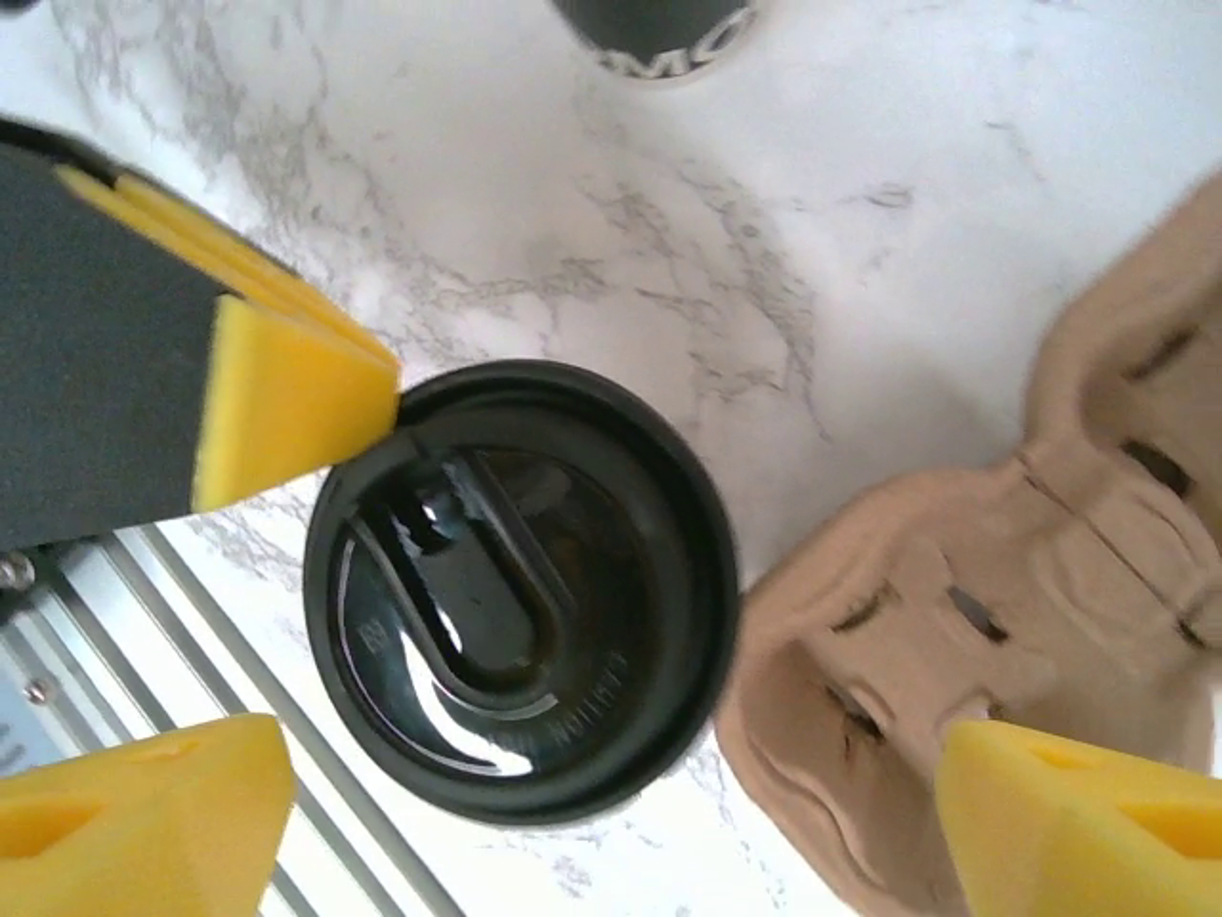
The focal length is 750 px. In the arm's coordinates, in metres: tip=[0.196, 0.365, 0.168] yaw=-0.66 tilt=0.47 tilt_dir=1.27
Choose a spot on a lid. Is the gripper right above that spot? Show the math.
Lid: at (516, 595)
Spot straight below the gripper: (654, 673)
Gap right in the picture ≈ -0.024 m
Gap up in the picture ≈ 0.013 m
Picture right, in the arm's axes = (cos(yaw), sin(yaw)) = (cos(-0.66), sin(-0.66)) = (0.790, -0.613)
Picture up, in the arm's axes = (-sin(yaw), cos(yaw)) = (0.613, 0.790)
Move = gap right * picture right + gap up * picture up = -0.024 * (0.790, -0.613) + 0.013 * (0.613, 0.790) = (-0.011, 0.025) m
Target = tip + move = (0.196, 0.365) + (-0.011, 0.025) = (0.185, 0.390) m
Length of the move = sqrt((-0.011)^2 + 0.025^2) = 0.027 m
Lined up (within 0.02 m)? 0.027 >= 0.02, so no
